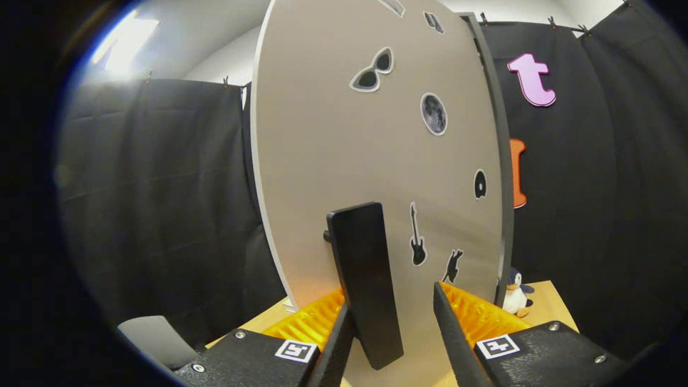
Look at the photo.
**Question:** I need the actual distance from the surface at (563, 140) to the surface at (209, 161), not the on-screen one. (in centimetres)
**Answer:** 155.8 centimetres

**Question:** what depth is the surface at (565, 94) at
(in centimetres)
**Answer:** 48.1 centimetres

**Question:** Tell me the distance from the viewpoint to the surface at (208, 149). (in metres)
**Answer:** 1.060 metres

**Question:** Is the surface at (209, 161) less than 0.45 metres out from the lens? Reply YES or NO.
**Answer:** NO

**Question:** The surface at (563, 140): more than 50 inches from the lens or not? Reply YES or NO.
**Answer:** NO

